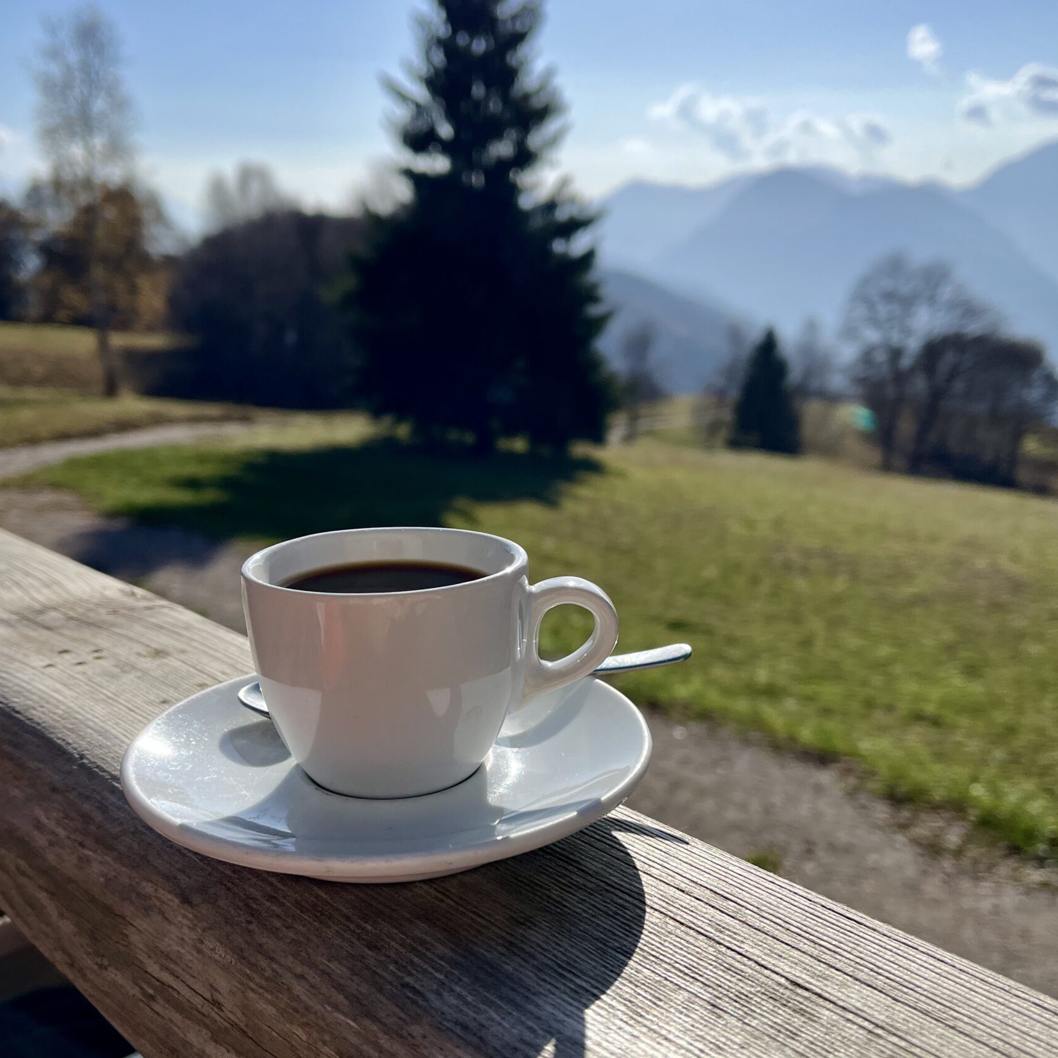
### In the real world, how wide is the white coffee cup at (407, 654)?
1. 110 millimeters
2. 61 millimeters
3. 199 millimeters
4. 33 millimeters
2.

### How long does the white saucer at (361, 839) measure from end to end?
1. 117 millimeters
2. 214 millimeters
1.

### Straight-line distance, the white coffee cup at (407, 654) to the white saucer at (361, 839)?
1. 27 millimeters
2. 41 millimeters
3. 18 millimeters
2.

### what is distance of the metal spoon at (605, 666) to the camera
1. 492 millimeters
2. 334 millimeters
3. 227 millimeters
2.

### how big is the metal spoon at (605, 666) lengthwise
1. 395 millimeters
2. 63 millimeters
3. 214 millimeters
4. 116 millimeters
4.

